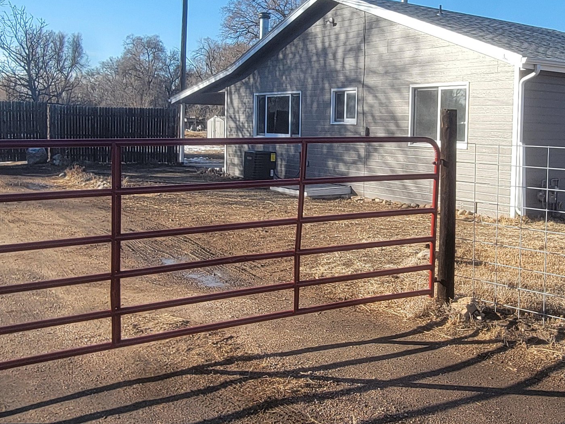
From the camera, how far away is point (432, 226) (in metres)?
5.43

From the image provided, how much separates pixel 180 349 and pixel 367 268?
2.74 metres

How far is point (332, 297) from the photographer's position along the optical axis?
5985mm

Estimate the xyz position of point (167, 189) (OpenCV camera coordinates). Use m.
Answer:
(-0.74, -0.16, 4.22)

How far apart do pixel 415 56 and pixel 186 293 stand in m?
8.18

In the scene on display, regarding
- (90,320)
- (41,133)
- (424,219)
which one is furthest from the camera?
(41,133)

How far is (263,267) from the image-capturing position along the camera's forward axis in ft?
24.0

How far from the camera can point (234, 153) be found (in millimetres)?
19021

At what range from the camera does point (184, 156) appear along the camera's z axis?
1075 inches

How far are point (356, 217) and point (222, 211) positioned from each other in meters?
7.18

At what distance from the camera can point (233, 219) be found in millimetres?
10808

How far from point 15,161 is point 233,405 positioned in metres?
22.2

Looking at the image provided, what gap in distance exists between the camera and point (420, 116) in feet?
41.2

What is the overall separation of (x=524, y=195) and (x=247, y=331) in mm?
7310

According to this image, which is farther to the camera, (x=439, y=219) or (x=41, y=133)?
(x=41, y=133)

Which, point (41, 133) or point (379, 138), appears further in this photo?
point (41, 133)

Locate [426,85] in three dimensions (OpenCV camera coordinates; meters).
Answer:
(2.90, -2.55, 12.19)

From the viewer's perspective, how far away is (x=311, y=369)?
4.28 metres

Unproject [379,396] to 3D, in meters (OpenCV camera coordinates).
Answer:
(0.60, 1.12, 3.86)

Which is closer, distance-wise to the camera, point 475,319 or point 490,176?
point 475,319

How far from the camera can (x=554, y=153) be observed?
11.2 m

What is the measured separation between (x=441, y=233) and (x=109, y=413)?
2.99 m

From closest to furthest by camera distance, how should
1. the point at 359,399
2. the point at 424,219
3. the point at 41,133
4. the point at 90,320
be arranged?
the point at 359,399
the point at 90,320
the point at 424,219
the point at 41,133
